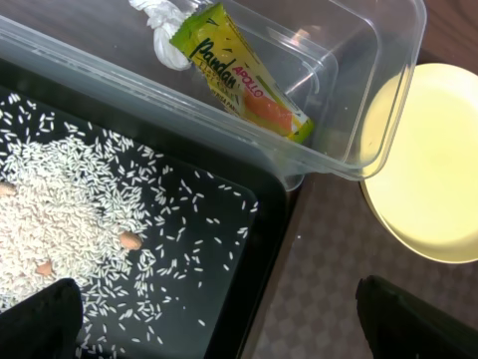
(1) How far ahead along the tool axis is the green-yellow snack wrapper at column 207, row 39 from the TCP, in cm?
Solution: 17.9
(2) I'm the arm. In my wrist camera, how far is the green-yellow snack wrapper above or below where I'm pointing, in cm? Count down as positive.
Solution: -6.1
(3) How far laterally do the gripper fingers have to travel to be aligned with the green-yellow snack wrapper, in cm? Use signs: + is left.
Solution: +0.6
